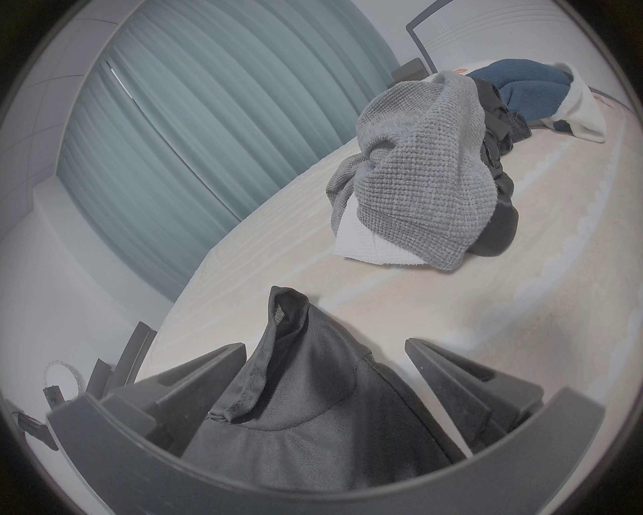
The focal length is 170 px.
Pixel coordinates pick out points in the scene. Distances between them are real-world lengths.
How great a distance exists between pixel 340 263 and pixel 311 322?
7.8cm

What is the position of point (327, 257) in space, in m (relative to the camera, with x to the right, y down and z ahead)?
(0.008, 0.000, 0.213)

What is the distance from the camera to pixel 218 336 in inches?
9.69

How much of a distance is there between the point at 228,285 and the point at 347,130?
4.186ft

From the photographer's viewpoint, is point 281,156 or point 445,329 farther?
point 281,156

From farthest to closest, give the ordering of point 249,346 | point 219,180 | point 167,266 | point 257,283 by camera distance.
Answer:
point 167,266, point 219,180, point 257,283, point 249,346

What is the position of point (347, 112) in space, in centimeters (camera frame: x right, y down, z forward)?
(18.9, -103.0, 100.3)

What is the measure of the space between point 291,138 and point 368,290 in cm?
128.9

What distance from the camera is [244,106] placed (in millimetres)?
886

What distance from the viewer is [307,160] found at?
1171mm

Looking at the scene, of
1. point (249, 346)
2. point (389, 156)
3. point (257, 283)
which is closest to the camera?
point (389, 156)

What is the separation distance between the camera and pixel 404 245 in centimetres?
11.0

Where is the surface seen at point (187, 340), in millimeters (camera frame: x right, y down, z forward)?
(-320, 197, 325)

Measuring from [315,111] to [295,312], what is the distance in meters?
1.343

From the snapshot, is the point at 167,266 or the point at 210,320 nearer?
the point at 210,320

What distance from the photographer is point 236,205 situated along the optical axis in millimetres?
1293

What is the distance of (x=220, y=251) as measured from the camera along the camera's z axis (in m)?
0.818

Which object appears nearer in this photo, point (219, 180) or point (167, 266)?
point (219, 180)

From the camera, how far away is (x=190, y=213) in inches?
49.97

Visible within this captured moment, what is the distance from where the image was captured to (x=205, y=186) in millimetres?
1166

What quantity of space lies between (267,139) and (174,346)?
4.192 ft

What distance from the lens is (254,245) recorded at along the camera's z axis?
461 mm

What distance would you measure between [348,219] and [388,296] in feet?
0.262
